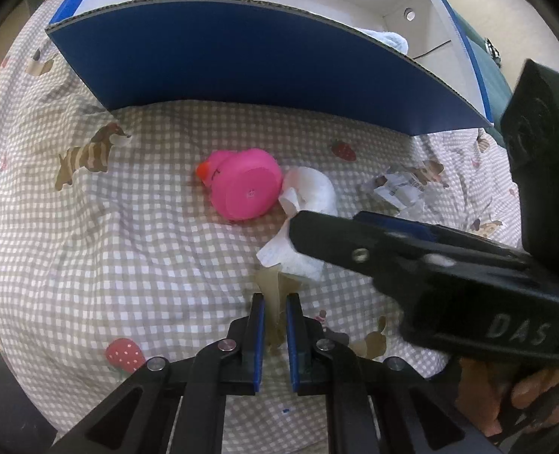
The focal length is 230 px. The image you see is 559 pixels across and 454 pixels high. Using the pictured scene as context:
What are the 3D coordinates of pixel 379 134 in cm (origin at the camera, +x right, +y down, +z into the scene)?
(10.8, -10.1, 22.0)

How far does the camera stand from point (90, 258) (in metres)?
0.100

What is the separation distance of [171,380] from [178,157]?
0.435 ft

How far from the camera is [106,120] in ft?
0.412

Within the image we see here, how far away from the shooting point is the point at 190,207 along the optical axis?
0.137 meters

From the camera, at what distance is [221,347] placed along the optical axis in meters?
0.075

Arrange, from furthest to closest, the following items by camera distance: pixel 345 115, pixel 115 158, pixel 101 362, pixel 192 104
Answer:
pixel 345 115, pixel 192 104, pixel 115 158, pixel 101 362

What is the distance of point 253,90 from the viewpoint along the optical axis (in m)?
0.149

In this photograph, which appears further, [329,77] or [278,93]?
[278,93]

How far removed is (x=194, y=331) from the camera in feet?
0.337

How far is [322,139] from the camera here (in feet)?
0.621

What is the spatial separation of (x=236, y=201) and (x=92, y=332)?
108 mm

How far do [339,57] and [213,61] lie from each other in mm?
71

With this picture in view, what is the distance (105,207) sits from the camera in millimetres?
103

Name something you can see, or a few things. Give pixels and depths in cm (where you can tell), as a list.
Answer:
- paper label (401, 188): 18.9 cm
- crumpled white cloth (307, 205)
- blue-walled box (259, 55): 10.3 cm
- pink rubber duck (245, 188): 12.6 cm

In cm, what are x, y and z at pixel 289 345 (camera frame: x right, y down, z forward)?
(0.4, 4.7, 8.3)

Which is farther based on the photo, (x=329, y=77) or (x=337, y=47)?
(x=329, y=77)
